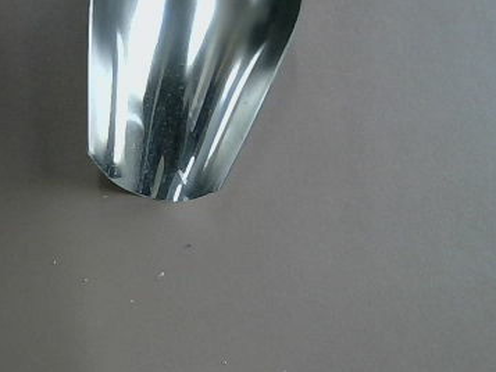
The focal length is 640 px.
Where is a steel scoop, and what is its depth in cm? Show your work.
Location: (188, 49)
Edges: (88, 56), (284, 56)
Apparent size = 284 - 88 = 196 px
Real size ≈ 9.2 cm
Distance = focal length × real size / apparent size = 640 × 9.2 / 196 = 30.0 cm
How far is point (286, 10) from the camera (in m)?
0.297
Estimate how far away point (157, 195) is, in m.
0.322
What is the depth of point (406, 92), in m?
0.333
